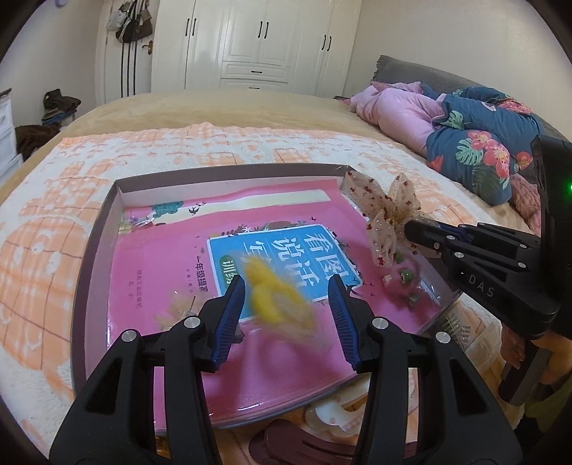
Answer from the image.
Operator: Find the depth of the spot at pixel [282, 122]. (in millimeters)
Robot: Around 587 millimeters.
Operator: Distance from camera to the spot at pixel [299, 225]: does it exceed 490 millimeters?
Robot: No.
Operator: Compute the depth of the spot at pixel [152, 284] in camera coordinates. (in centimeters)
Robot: Estimated at 14.5 centimeters.
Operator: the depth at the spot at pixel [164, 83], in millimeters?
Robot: The depth is 1732 millimeters.
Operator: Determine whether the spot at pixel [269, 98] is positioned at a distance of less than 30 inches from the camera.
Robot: No.
